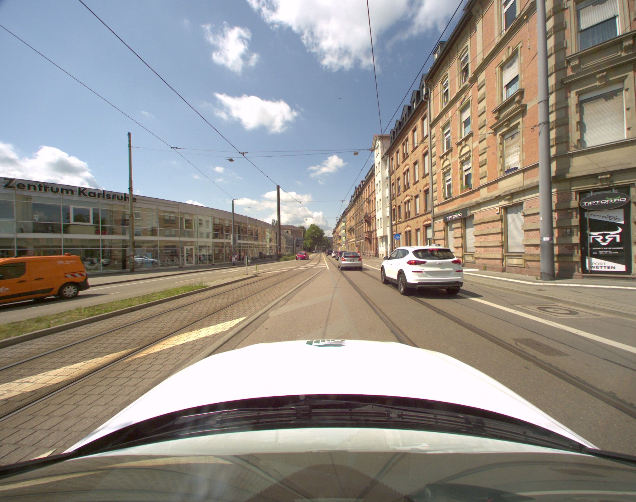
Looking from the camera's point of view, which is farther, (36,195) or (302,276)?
(36,195)

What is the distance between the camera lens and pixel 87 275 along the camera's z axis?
34.1 feet

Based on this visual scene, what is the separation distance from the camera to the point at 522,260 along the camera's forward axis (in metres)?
11.3

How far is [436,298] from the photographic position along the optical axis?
7398mm

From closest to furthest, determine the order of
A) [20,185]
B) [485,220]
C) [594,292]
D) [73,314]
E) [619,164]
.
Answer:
[73,314] < [594,292] < [619,164] < [485,220] < [20,185]

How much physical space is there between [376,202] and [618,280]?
101 feet

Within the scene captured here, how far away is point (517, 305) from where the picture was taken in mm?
6390

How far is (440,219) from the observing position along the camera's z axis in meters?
19.1

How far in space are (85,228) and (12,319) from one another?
17763 millimetres

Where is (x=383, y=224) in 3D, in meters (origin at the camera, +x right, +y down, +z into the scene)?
(8.78, -3.49, 34.18)

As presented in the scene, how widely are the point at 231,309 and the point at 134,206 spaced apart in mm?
22605

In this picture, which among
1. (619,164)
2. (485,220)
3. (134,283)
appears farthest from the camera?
(134,283)

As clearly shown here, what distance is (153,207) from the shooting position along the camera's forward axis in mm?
23735

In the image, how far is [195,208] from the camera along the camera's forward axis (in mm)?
27878

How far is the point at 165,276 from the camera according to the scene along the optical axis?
62.0ft

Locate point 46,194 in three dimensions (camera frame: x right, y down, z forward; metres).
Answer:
(-20.99, -4.14, 18.11)

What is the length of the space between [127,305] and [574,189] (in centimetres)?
1606

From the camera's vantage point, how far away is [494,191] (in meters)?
12.8

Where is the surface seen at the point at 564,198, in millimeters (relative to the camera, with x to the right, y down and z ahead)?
(9520, -1977, 9362)

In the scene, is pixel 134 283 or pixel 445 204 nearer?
pixel 134 283

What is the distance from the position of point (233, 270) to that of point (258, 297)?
1506cm

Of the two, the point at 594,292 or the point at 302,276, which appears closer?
the point at 594,292

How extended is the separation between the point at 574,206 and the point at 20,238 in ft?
107
